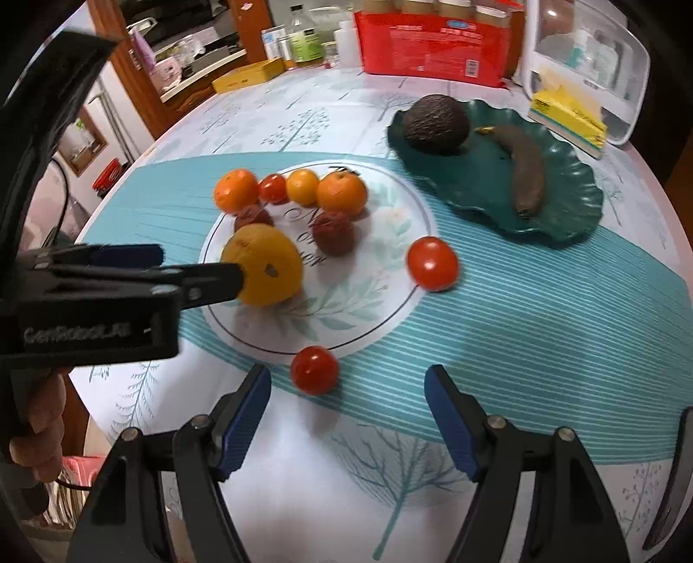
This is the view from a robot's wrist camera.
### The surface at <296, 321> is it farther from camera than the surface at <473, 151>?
no

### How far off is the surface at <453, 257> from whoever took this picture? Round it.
It's roughly 15 centimetres from the lens.

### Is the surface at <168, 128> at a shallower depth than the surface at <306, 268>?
no

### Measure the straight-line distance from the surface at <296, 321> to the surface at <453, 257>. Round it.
It comes to 11 centimetres.

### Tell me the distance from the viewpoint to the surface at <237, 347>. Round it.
Looks like 17 centimetres.

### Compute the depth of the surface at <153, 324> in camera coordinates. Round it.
The depth is 6 centimetres.

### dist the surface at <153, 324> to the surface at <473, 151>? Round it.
Around 30 centimetres, point to point.

